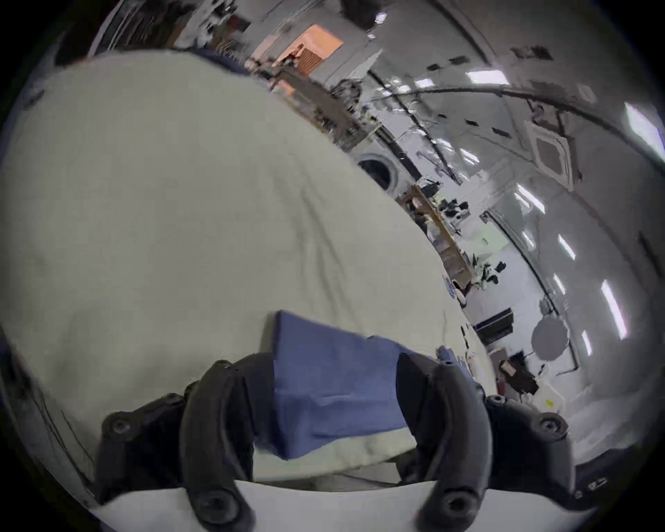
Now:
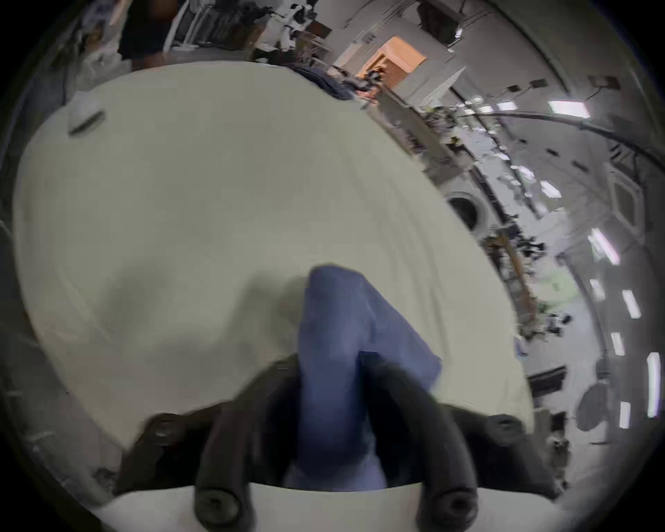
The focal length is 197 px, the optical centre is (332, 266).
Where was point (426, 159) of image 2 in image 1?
[335, 131]
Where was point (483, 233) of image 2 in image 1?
[397, 191]
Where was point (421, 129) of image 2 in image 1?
[325, 101]
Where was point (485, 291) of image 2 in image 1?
[401, 229]
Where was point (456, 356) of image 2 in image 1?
[363, 267]
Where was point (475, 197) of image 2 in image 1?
[384, 157]
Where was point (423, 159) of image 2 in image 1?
[332, 132]
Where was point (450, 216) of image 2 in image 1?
[352, 165]
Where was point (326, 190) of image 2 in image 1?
[191, 117]
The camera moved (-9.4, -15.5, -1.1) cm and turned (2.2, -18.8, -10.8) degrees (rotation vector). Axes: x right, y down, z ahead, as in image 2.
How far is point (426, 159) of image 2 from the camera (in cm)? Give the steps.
Match in image 1: (335, 131)
Lens distortion: too large to triangulate
Depth: about 153.5 cm
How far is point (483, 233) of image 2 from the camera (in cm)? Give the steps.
Match in image 1: (397, 191)
Lens distortion: too large to triangulate
Depth: about 136.6 cm
